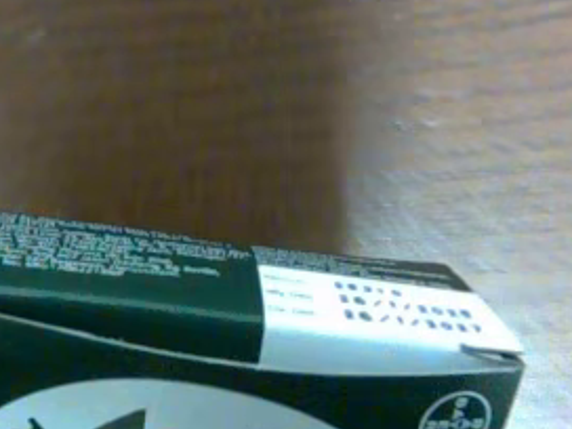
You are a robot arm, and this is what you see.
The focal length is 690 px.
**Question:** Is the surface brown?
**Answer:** Yes, it is.

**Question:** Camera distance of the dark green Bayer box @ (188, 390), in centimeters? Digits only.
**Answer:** 6.8

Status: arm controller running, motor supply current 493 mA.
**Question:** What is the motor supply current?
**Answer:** 493 mA

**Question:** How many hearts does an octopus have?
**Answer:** An octopus has three hearts.

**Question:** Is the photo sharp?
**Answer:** No, it is rather blurry, and the small print is hard to read.

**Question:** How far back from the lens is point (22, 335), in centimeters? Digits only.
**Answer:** 6.4

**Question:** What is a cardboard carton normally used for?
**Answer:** It is used for packaging and protecting a product.

